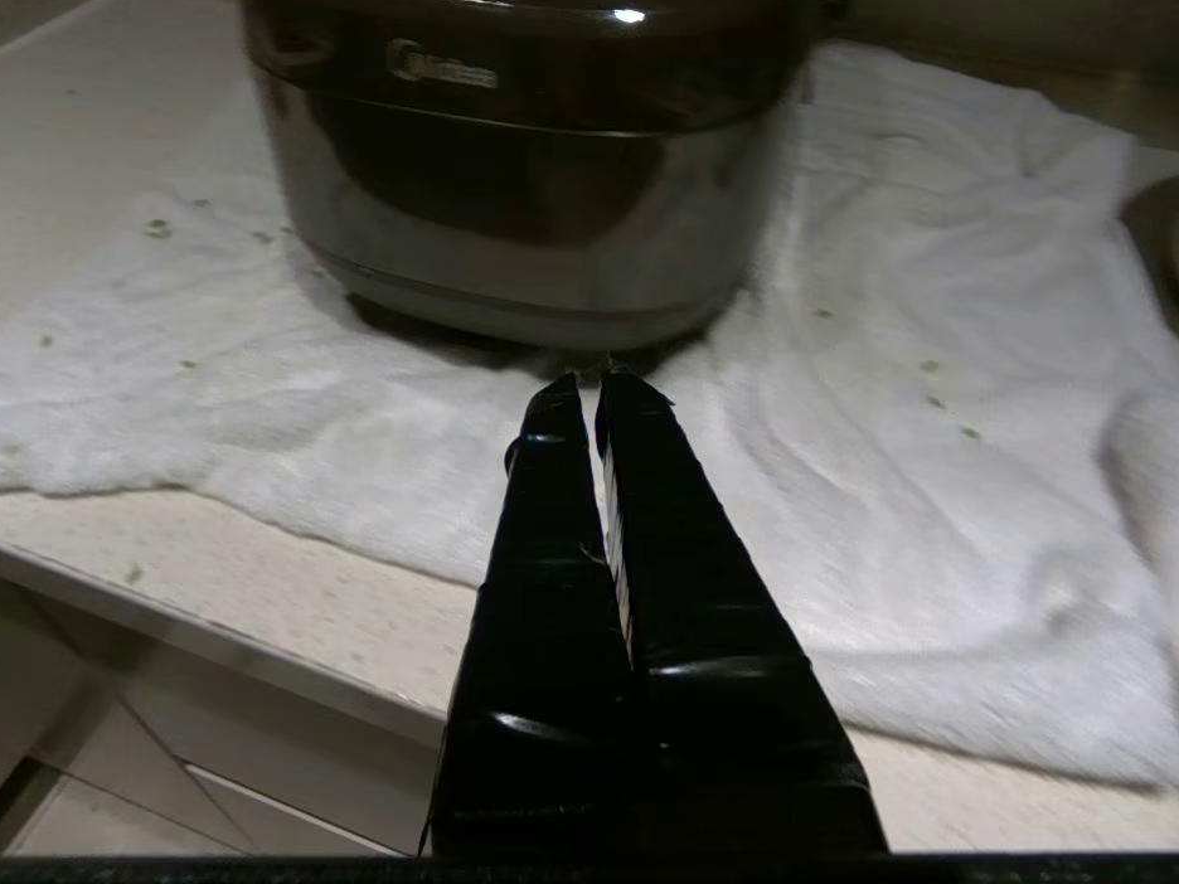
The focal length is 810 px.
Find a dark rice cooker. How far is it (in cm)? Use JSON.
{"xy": [535, 142], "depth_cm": 30.9}
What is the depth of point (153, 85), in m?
0.678
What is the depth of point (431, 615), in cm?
34.8
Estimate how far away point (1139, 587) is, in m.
0.338
